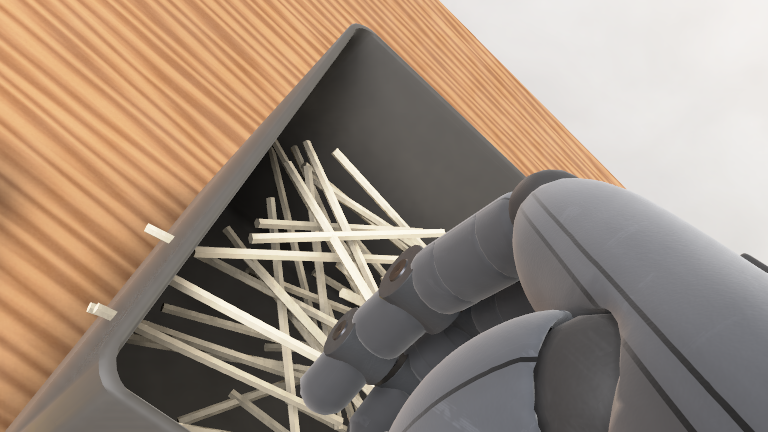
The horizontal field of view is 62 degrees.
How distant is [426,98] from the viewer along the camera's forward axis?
16.53 inches

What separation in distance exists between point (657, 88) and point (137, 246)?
1.403m

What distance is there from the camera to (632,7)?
4.753ft

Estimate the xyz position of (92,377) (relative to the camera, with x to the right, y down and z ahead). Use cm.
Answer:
(-9.3, 5.1, 20.5)

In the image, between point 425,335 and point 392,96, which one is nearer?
point 425,335

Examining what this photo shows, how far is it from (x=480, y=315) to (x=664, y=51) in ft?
4.968

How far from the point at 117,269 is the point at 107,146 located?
0.105 metres

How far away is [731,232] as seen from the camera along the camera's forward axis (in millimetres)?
1743

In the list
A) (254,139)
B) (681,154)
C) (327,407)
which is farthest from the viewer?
(681,154)

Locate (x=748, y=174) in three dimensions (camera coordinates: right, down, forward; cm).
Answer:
(92.1, -10.5, 162.4)

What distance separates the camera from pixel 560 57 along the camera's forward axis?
1.567m

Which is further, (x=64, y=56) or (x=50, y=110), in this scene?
(x=64, y=56)

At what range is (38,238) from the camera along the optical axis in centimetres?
43.3

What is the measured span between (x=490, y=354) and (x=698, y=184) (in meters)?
1.785

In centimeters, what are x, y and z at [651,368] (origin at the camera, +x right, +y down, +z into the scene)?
(3.0, 1.7, 7.3)

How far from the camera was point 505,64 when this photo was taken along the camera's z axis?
5.308 ft

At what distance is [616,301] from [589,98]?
1.631 metres

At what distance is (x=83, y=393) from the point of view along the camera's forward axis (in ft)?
0.691

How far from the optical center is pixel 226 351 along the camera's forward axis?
1.066 ft

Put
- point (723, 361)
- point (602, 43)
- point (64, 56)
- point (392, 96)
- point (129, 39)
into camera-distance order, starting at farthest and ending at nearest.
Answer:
1. point (602, 43)
2. point (129, 39)
3. point (64, 56)
4. point (392, 96)
5. point (723, 361)

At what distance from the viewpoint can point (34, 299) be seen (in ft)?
1.352

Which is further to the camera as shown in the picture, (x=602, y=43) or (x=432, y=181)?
(x=602, y=43)

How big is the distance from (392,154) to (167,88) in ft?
0.780
